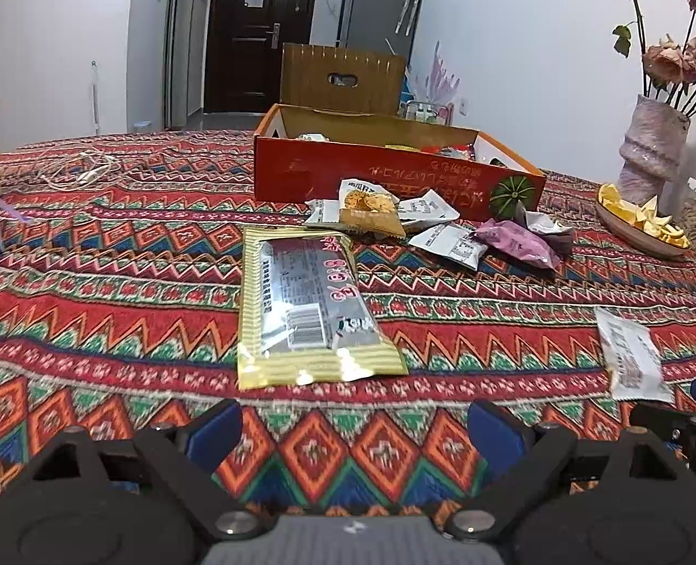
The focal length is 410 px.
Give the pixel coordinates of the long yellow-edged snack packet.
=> (308, 309)
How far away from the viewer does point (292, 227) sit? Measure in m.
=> 0.364 m
